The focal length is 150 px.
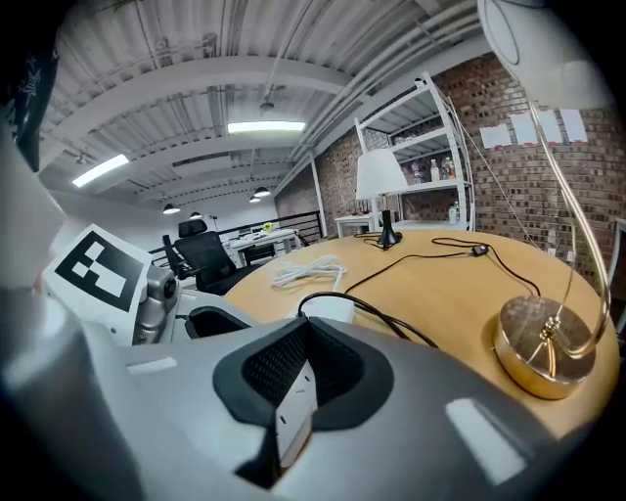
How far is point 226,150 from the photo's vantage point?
2191 mm

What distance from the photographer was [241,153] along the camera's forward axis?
2881mm

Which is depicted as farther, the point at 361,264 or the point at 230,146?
the point at 230,146

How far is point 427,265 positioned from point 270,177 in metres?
5.031

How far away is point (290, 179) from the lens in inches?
170.41

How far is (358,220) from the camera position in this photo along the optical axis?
1856 millimetres

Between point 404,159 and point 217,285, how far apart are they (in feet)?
7.601

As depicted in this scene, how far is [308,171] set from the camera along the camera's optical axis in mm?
3458

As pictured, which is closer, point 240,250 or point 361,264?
point 361,264

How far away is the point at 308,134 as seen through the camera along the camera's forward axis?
91.47 inches

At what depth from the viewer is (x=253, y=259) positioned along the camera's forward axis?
2982 mm

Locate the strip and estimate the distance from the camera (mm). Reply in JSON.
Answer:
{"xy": [329, 307], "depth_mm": 201}

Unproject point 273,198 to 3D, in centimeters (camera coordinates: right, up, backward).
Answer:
(-135.1, 162.1, -473.4)

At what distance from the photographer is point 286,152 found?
3231mm

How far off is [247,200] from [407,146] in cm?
464.3

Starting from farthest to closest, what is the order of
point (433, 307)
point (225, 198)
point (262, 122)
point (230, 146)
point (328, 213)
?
point (225, 198), point (328, 213), point (230, 146), point (262, 122), point (433, 307)

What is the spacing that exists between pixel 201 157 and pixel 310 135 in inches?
88.22

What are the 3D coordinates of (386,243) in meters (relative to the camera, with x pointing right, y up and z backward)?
(0.280, 0.012, -0.527)
